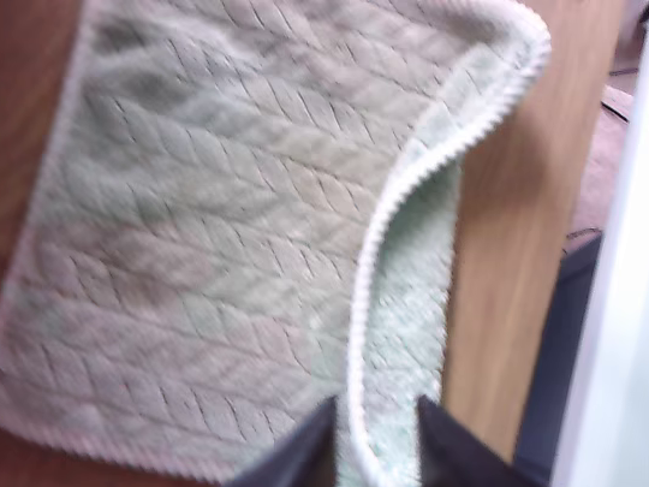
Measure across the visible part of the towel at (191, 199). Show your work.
Real span ≈ 21.3 cm
Opposite edges: (43, 159), (450, 271)
Apparent span = √((450 - 43)² + (271 - 159)²) = 422 px
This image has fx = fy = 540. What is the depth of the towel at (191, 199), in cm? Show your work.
Distance from the camera = focal length × real span / apparent span = 540 × 21.3 / 422 = 27.3 cm
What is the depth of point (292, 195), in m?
0.284
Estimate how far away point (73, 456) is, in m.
0.253
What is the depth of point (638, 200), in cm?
32.4
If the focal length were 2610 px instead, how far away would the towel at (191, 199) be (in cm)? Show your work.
Distance from the camera = focal length × real span / apparent span = 2610 × 21.3 / 422 = 131.7 cm
